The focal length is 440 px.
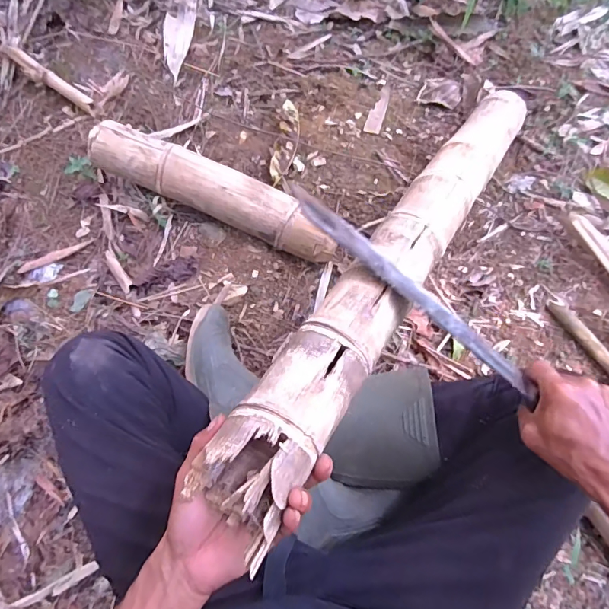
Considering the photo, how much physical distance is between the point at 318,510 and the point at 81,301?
20.46 inches

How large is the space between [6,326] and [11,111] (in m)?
0.461

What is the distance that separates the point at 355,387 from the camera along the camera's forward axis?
0.383 metres

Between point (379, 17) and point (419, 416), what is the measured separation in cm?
82.9

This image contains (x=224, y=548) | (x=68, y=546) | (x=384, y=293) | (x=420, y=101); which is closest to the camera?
(x=224, y=548)

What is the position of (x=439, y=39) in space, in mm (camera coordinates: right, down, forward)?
(276, -543, 897)

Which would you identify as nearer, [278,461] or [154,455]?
[278,461]

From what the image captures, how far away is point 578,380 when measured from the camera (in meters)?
0.372

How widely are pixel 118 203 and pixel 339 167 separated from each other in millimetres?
402

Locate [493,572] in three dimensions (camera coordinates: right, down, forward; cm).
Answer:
(18.1, 25.6, 41.9)

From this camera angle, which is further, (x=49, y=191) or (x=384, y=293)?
(x=49, y=191)

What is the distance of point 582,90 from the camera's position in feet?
2.906

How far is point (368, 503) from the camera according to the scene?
1.790 ft

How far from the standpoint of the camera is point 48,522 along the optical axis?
649mm

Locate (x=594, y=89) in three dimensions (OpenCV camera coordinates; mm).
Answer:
(589, -436, 889)

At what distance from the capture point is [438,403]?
0.522 meters

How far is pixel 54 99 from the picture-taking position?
87.5 cm

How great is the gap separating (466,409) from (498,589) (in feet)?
0.570

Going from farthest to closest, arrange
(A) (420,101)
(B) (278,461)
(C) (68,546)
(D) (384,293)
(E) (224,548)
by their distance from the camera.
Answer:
(A) (420,101) > (C) (68,546) > (D) (384,293) > (E) (224,548) > (B) (278,461)

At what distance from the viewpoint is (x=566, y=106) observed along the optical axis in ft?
2.832

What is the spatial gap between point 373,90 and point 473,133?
0.856 ft

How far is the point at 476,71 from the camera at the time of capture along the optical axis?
0.885 meters
